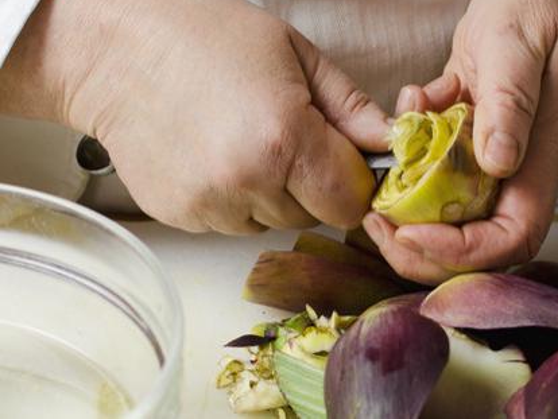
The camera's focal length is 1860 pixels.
the artichoke heart at x=434, y=171 camera distance (m) = 0.819
camera depth of the spot at pixel x=46, y=299 (m) = 0.815
sensor-to-discarded artichoke leaf at x=514, y=306 distance (m) = 0.810
range to the spot at pixel x=405, y=350 (m) = 0.775
